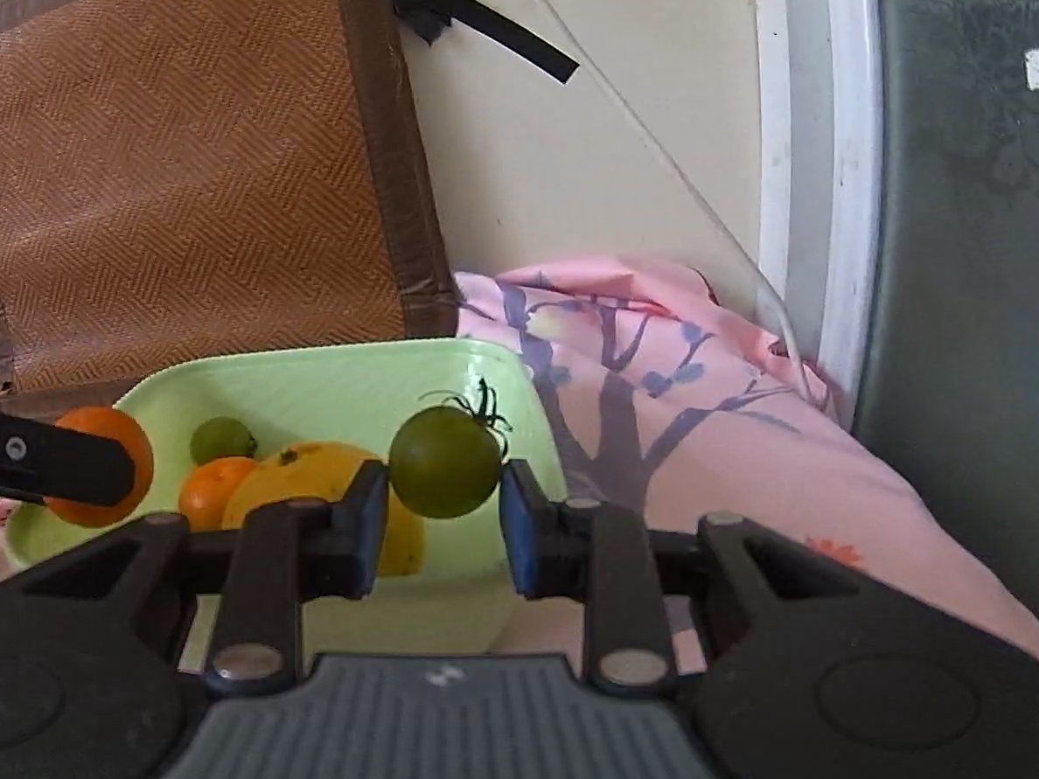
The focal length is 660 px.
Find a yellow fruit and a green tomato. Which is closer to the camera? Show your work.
Yellow fruit: at (316, 471), depth ≈ 18.0 cm
Green tomato: at (444, 462), depth ≈ 13.9 cm
Compare the depths: 13.9 < 18.0
Answer: green tomato
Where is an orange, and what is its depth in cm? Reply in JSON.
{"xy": [100, 424], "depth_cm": 16.2}
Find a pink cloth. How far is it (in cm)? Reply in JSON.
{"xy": [761, 459], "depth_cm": 25.6}
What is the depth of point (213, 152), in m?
0.406
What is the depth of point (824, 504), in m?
0.220
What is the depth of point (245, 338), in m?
0.432
